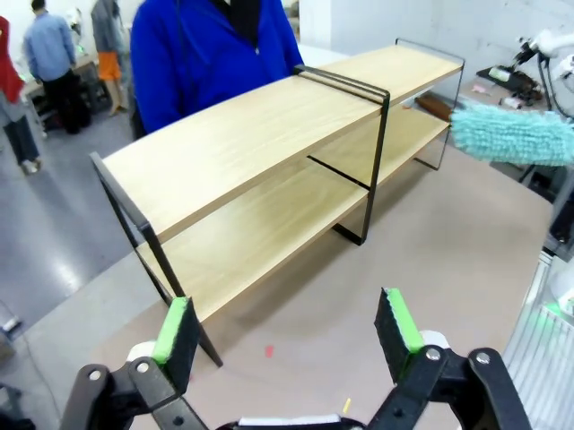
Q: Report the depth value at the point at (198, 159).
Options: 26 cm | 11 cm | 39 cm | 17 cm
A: 39 cm
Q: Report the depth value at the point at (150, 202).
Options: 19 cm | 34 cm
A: 34 cm
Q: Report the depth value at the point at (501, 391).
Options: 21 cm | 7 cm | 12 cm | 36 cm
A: 7 cm
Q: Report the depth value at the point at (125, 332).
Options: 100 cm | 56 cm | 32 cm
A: 56 cm
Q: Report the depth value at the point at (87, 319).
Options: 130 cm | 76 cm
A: 130 cm
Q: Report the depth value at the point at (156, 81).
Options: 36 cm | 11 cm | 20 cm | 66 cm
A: 66 cm
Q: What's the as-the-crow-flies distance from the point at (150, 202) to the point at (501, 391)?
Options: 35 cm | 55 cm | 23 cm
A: 35 cm
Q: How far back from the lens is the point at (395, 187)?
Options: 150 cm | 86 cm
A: 86 cm
